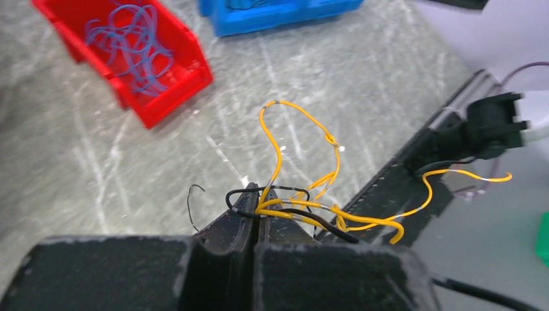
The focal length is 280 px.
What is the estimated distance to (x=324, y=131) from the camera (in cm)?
47.3

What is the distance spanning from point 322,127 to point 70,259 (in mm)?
458

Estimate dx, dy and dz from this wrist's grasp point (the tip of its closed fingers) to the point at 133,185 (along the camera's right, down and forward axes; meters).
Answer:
(-0.175, 0.019, 0.209)

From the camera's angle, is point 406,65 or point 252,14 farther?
point 406,65

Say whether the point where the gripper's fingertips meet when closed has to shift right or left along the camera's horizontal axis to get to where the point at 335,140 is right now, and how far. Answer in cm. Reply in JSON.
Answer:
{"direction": "right", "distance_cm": 11.0}

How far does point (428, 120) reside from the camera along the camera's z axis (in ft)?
1.83

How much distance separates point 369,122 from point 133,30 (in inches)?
16.30

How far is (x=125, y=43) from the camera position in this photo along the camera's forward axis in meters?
0.40

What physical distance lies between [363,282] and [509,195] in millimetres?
715

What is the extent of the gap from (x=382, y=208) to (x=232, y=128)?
10.97 inches

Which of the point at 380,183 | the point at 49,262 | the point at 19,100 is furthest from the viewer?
the point at 380,183

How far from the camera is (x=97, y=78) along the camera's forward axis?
1.257 ft

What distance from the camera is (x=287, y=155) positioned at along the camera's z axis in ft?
1.44

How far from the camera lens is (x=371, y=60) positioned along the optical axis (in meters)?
0.56

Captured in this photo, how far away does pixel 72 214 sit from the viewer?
1.080 ft

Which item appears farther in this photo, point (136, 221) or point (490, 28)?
point (490, 28)

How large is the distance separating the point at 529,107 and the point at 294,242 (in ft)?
1.59

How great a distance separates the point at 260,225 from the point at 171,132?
1.107ft

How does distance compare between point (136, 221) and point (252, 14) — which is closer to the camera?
point (136, 221)

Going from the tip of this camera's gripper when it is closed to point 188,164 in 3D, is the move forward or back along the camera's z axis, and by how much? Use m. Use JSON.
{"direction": "forward", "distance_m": 0.239}

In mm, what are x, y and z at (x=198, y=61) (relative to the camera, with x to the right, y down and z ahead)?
(-104, -132, 384)

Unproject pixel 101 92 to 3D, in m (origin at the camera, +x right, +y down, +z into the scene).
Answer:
(-0.235, -0.089, 0.379)

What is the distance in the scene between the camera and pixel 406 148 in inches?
20.45

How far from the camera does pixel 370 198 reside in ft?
1.52

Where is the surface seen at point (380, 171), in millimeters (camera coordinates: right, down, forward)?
(189, 25, 490)

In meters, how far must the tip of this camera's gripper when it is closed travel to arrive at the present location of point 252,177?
0.26

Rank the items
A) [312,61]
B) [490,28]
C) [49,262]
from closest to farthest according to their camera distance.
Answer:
[49,262] → [312,61] → [490,28]
